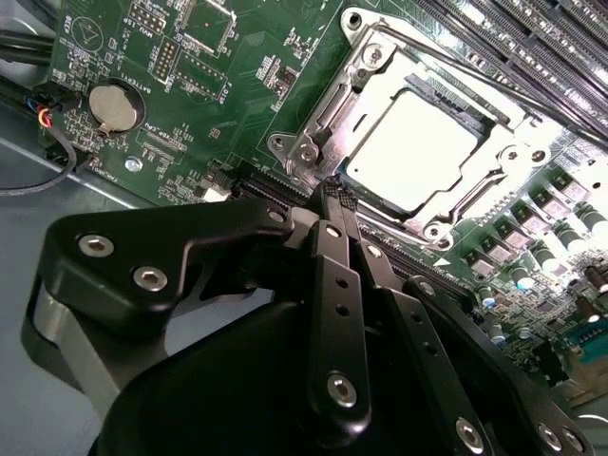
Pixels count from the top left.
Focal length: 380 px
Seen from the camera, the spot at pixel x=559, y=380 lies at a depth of 20.2 cm.
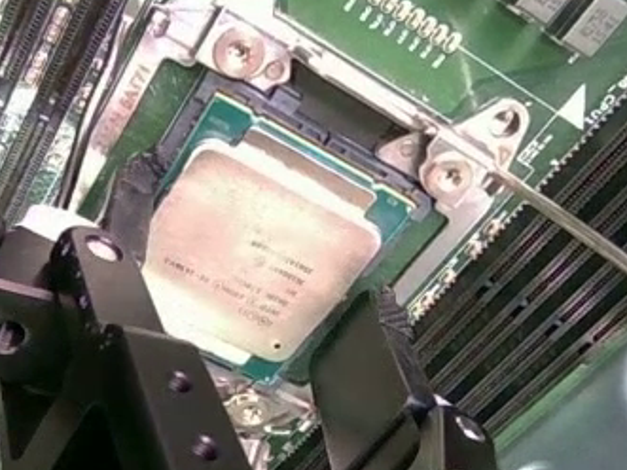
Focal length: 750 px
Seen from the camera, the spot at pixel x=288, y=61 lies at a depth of 13.5 cm.
